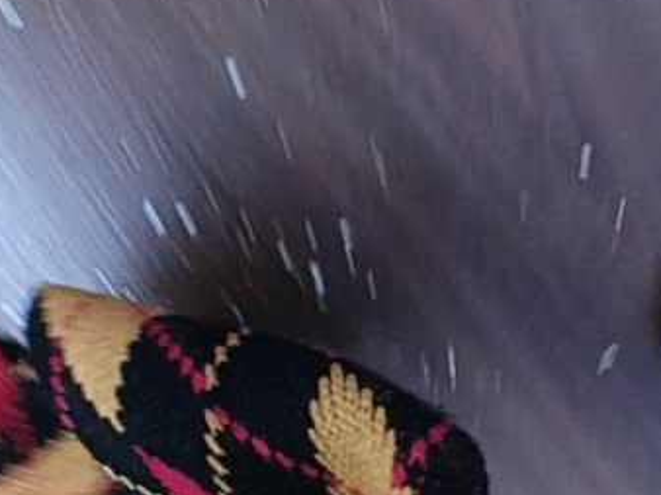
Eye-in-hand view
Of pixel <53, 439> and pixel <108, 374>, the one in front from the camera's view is pixel <108, 374>.
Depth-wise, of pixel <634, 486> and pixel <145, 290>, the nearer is pixel <145, 290>.
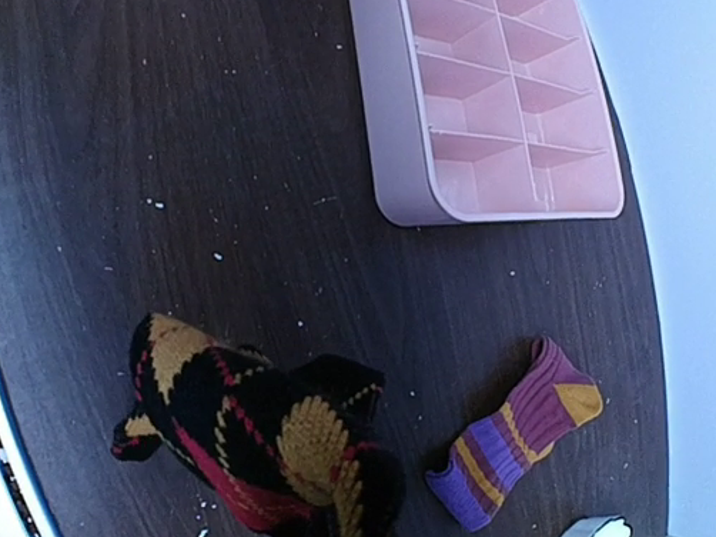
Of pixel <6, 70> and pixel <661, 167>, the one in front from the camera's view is pixel <6, 70>.
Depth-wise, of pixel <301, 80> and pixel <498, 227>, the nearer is pixel <301, 80>.
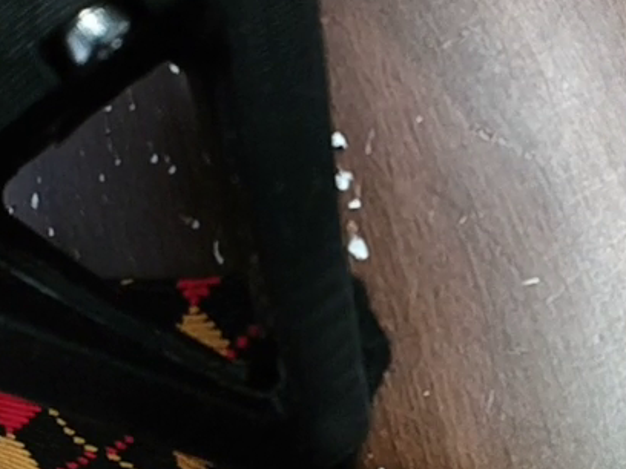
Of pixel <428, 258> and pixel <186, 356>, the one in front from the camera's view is pixel <186, 356>.
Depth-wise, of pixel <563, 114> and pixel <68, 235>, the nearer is pixel <563, 114>.
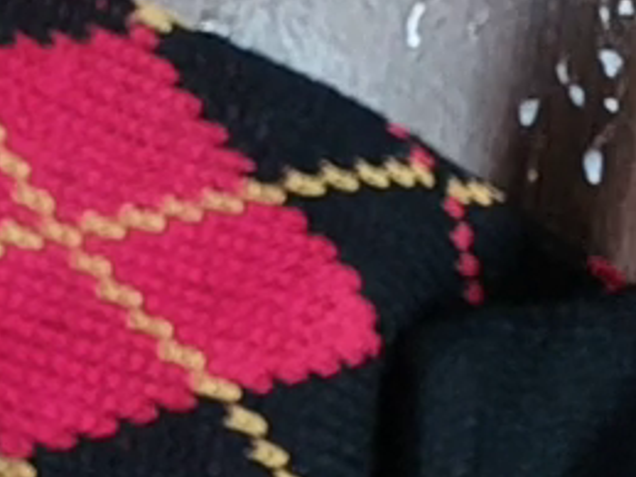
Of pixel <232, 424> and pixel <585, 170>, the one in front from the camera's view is pixel <232, 424>.
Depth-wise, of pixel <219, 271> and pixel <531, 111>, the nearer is pixel <219, 271>.
